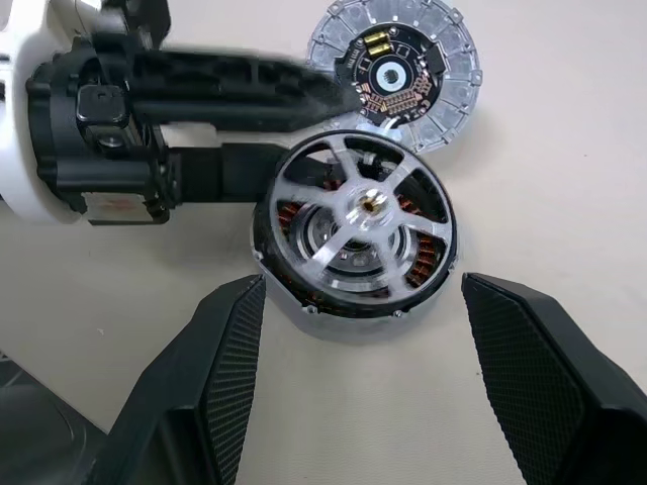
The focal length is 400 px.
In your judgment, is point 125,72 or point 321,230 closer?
point 125,72

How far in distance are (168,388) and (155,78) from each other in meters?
0.085

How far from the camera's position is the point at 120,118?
0.106 metres

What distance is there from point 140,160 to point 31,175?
0.096ft

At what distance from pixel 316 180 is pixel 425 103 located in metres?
0.084

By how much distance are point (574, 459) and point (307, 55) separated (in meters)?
0.191

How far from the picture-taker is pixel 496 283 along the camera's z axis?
0.302 feet

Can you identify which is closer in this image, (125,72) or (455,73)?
(125,72)

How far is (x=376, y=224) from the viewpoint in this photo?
149 millimetres

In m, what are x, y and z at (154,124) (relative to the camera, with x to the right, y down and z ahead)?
(-0.049, -0.035, 0.117)

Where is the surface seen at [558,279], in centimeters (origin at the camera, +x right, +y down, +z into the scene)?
(11.5, 1.8, 19.0)

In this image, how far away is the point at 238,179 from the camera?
14.9 cm

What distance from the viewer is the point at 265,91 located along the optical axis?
11.6 centimetres

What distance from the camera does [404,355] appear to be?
16.7cm

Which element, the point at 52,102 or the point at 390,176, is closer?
the point at 52,102

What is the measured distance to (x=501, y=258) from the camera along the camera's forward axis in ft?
0.641

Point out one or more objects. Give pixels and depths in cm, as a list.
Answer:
- motor housing (353, 236): 14.8 cm
- spoked rotor (366, 208): 14.9 cm
- lid (396, 73): 20.4 cm

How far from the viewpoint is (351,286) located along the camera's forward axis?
0.484 feet
